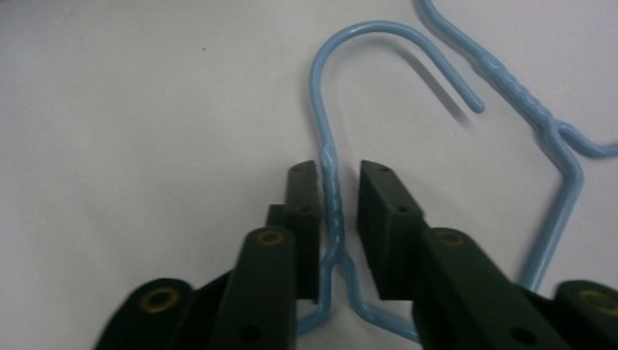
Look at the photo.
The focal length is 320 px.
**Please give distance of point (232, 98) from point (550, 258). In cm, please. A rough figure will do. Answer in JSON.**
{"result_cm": 13}

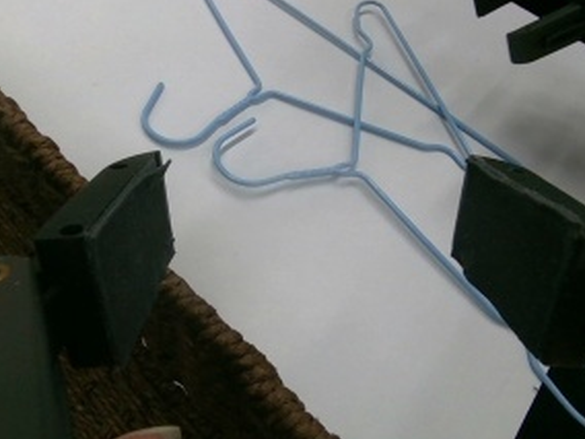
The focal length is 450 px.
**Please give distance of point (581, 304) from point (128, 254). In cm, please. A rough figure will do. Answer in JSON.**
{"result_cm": 8}

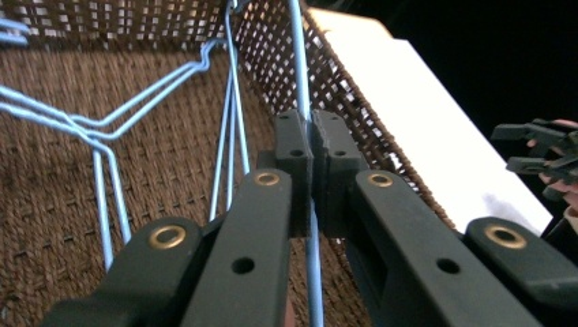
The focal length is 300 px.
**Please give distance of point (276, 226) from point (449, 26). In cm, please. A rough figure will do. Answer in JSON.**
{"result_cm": 158}

